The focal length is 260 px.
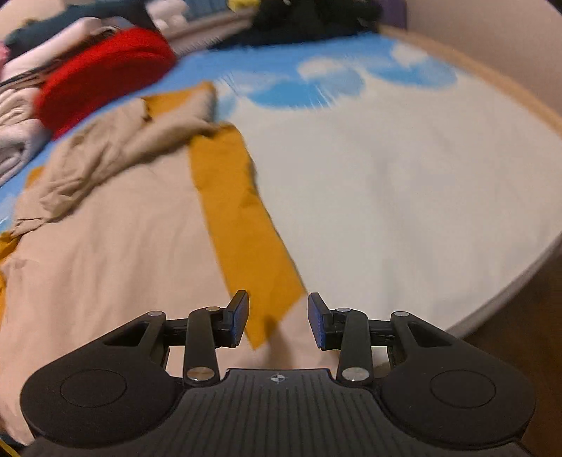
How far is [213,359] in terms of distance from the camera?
0.208ft

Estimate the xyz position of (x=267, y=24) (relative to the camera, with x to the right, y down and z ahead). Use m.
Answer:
(-0.051, -0.847, 0.799)

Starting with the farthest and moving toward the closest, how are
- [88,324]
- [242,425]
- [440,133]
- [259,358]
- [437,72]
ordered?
[437,72], [440,133], [88,324], [259,358], [242,425]

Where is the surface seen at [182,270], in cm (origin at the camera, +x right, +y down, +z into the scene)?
(-10.1, 3.5, 25.6)

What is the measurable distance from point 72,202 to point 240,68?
575 millimetres

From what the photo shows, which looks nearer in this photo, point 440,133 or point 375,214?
point 375,214

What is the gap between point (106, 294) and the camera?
0.806ft

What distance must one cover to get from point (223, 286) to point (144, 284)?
0.305 ft

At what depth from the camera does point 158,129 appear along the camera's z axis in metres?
0.380

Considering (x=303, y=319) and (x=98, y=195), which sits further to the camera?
(x=98, y=195)

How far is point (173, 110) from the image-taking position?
446mm

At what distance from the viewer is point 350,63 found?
57.1 centimetres

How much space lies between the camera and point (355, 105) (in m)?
0.412

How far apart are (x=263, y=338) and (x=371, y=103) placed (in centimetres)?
42.7

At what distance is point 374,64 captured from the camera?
0.555 metres

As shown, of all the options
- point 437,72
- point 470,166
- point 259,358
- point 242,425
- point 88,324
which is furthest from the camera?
point 437,72

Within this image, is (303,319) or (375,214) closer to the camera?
(303,319)

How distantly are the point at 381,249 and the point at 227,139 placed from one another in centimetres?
27.1

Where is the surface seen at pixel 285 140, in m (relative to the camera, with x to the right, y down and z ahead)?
(0.007, -0.140, 0.369)

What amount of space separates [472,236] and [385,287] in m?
0.125

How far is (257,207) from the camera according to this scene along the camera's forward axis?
0.261 m

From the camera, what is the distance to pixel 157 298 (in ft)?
0.785

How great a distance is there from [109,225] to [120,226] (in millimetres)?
24
